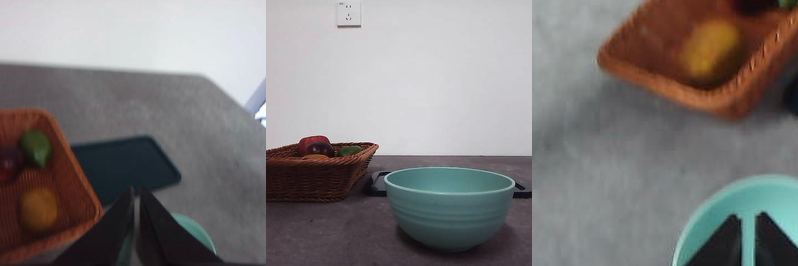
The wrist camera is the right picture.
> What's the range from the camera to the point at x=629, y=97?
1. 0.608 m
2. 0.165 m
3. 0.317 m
1. 0.608 m
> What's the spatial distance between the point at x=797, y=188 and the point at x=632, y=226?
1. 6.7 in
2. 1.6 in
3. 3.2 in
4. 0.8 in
1. 6.7 in
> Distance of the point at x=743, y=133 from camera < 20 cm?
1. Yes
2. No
2. No
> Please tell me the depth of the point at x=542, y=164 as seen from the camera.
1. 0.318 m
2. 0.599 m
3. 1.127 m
2. 0.599 m
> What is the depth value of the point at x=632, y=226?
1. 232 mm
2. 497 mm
2. 497 mm
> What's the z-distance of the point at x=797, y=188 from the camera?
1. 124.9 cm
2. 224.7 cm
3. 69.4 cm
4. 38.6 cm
4. 38.6 cm
